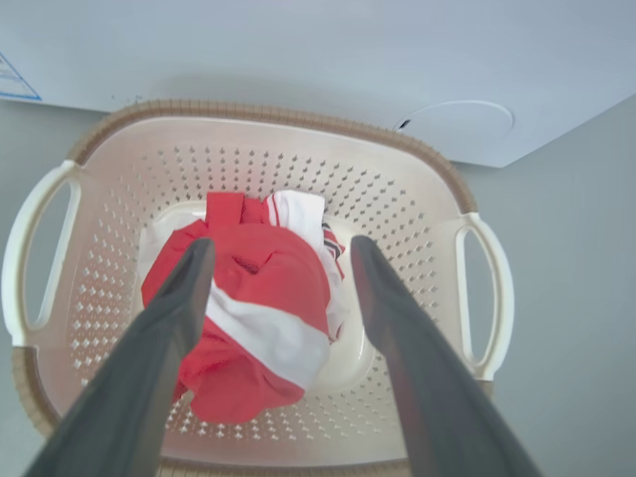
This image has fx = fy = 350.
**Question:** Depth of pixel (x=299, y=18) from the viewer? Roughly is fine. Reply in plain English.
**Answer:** Depth: 233 mm.

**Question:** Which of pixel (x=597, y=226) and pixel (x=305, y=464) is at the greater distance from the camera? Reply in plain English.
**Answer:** That's pixel (x=597, y=226).

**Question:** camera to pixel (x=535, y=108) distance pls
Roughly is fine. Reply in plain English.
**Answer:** Looks like 324 mm.

